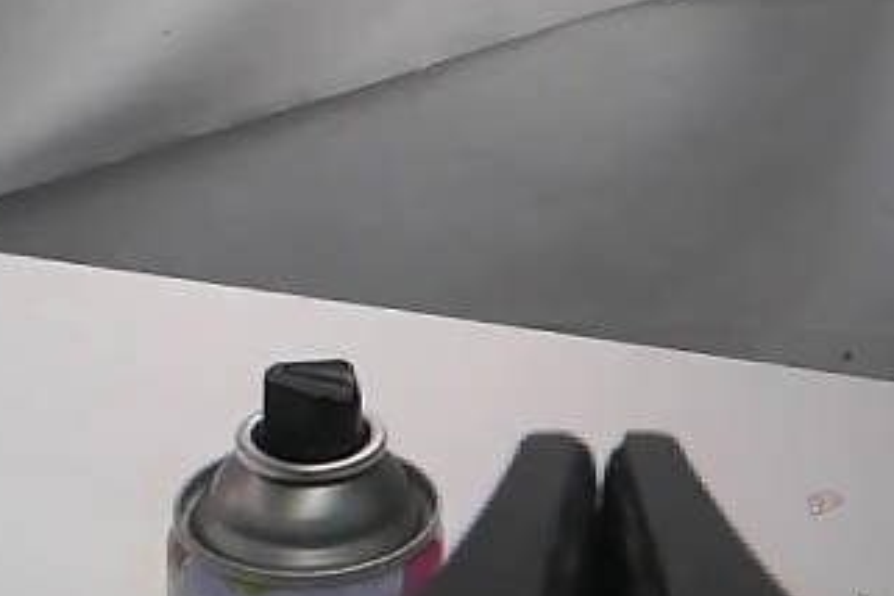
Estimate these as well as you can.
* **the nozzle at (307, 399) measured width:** 2.1 cm.
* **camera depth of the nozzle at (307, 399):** 28.8 cm.
